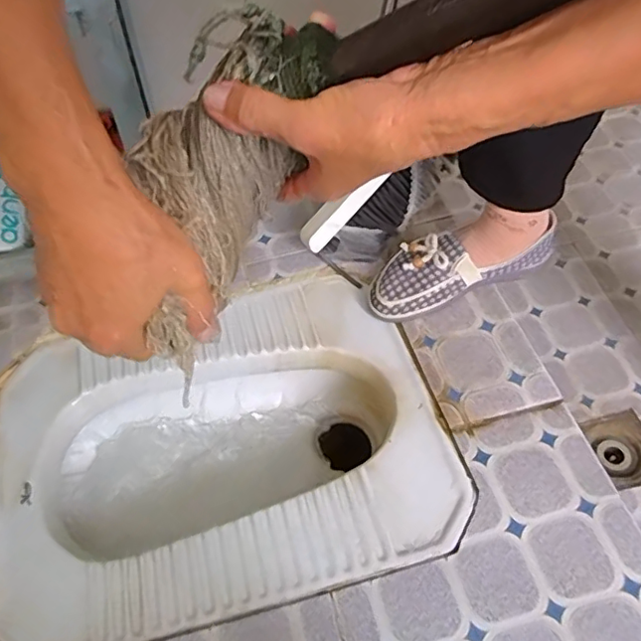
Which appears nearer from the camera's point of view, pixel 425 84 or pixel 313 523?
pixel 425 84

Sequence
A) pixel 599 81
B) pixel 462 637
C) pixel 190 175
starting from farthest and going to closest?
pixel 462 637, pixel 190 175, pixel 599 81

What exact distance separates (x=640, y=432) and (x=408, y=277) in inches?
14.20

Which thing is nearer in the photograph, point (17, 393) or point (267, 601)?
point (267, 601)

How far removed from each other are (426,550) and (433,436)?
0.118m

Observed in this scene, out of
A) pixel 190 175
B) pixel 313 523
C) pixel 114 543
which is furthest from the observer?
pixel 114 543

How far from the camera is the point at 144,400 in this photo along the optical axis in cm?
70.2

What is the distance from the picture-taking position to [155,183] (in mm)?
322

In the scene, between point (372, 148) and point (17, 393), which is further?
point (17, 393)

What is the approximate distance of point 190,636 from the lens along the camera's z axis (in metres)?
0.503

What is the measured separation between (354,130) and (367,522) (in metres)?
0.406

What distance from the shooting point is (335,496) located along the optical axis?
57.5 centimetres

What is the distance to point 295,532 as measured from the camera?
55.5cm

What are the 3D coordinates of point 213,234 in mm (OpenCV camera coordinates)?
(-63, -51, 326)

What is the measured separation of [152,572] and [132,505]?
0.471 feet

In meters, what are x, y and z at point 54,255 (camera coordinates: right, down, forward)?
(-0.134, -0.032, 0.278)

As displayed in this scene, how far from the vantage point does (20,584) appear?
1.762 feet

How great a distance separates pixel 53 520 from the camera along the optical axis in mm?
590

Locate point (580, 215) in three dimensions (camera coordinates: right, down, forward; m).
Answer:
(0.429, -0.174, 0.940)

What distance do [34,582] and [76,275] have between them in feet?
1.360

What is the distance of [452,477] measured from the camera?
579 millimetres

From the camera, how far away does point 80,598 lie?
0.529 meters

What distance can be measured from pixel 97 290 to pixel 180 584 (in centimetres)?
36.8
